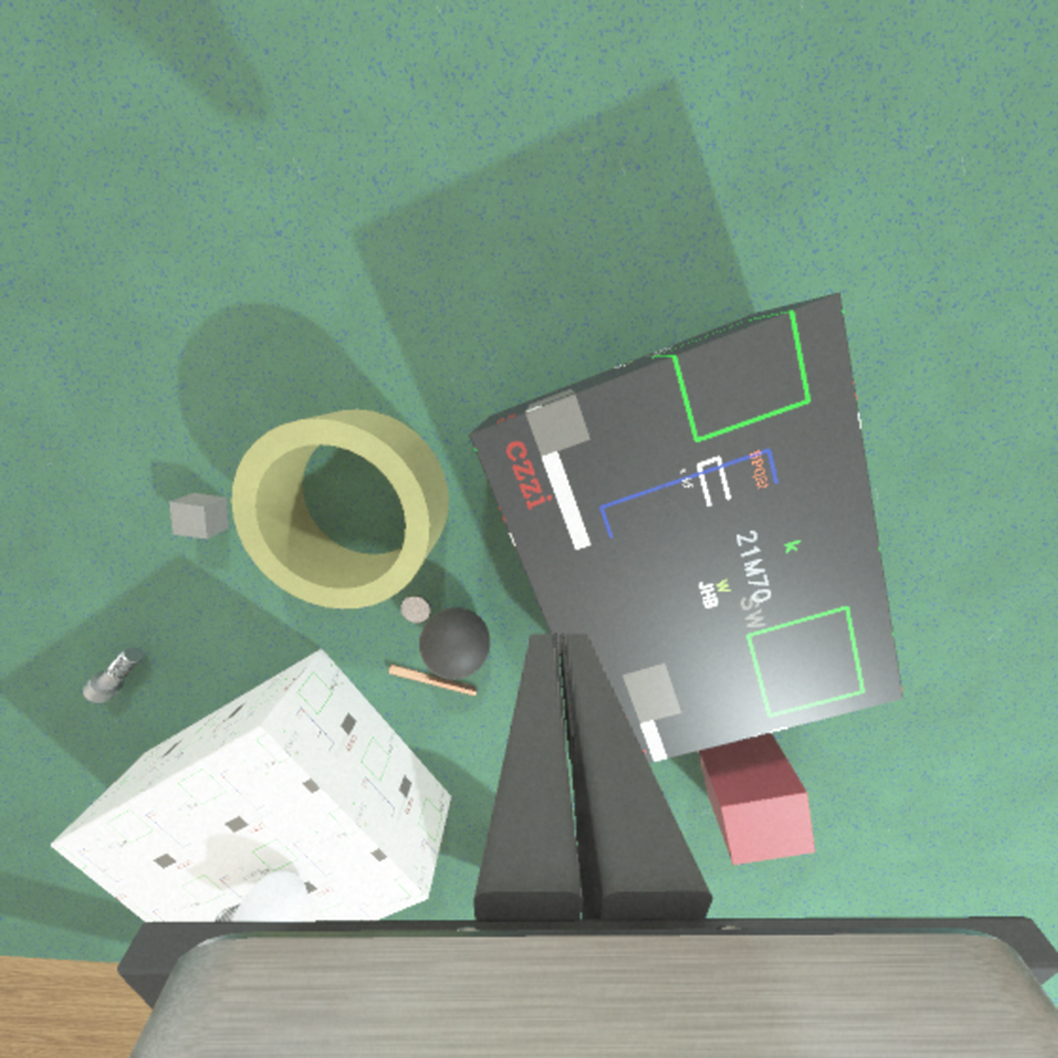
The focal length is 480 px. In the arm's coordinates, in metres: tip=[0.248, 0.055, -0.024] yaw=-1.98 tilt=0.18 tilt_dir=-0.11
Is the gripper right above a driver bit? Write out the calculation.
Driver bit: at (433, 681)
Where the gripper would land: (555, 549)
Error right in the image ≈ -0.078 m
Error up in the image ≈ -0.125 m
Image right, in the arm's axes = (cos(yaw), sin(yaw)) = (cos(-1.98), sin(-1.98)) = (-0.398, -0.917)
Image up, in the arm's axes = (-sin(yaw), cos(yaw)) = (0.917, -0.398)
Move = error right · image right + error up · image up = -0.078 · (-0.398, -0.917) + (-0.125) · (0.917, -0.398) = (-0.084, 0.121) m
Target = tip + move = (0.248, 0.055) + (-0.084, 0.121) = (0.164, 0.176) m
Distance to move = √((-0.084)² + 0.121²) = 0.147 m
Lined up (within 0.02 m)? 0.147 ≥ 0.02, so no
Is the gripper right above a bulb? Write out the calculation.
Bulb: at (271, 900)
Where the gripper would land: (555, 549)
Error right in the image ≈ -0.151 m
Error up in the image ≈ -0.203 m
Image right, in the arm's axes = (cos(yaw), sin(yaw)) = (cos(-1.98), sin(-1.98)) = (-0.398, -0.917)
Image up, in the arm's axes = (-sin(yaw), cos(yaw)) = (0.917, -0.398)
Move = error right · image right + error up · image up = -0.151 · (-0.398, -0.917) + (-0.203) · (0.917, -0.398) = (-0.126, 0.219) m
Target = tip + move = (0.248, 0.055) + (-0.126, 0.219) = (0.122, 0.274) m
Distance to move = √((-0.126)² + 0.219²) = 0.253 m
Lined up (within 0.02 m)? 0.253 ≥ 0.02, so no
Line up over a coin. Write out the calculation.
Coin: at (416, 609)
Where the gripper would land: (555, 549)
Error right in the image ≈ -0.086 m
Error up in the image ≈ -0.072 m
Image right, in the arm's axes = (cos(yaw), sin(yaw)) = (cos(-1.98), sin(-1.98)) = (-0.398, -0.917)
Image up, in the arm's axes = (-sin(yaw), cos(yaw)) = (0.917, -0.398)
Move = error right · image right + error up · image up = -0.086 · (-0.398, -0.917) + (-0.072) · (0.917, -0.398) = (-0.032, 0.108) m
Target = tip + move = (0.248, 0.055) + (-0.032, 0.108) = (0.216, 0.163) m
Distance to move = √((-0.032)² + 0.108²) = 0.113 m
Lined up before moving (within 0.02 m)? 0.113 ≥ 0.02, so no
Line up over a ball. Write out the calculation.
Ball: at (454, 643)
Where the gripper would land: (555, 549)
Error right in the image ≈ -0.055 m
Error up in the image ≈ -0.073 m
Image right, in the arm's axes = (cos(yaw), sin(yaw)) = (cos(-1.98), sin(-1.98)) = (-0.398, -0.917)
Image up, in the arm's axes = (-sin(yaw), cos(yaw)) = (0.917, -0.398)
Move = error right · image right + error up · image up = -0.055 · (-0.398, -0.917) + (-0.073) · (0.917, -0.398) = (-0.045, 0.079) m
Target = tip + move = (0.248, 0.055) + (-0.045, 0.079) = (0.203, 0.134) m
Distance to move = √((-0.045)² + 0.079²) = 0.091 m
Lined up before moving (within 0.02 m)? 0.091 ≥ 0.02, so no
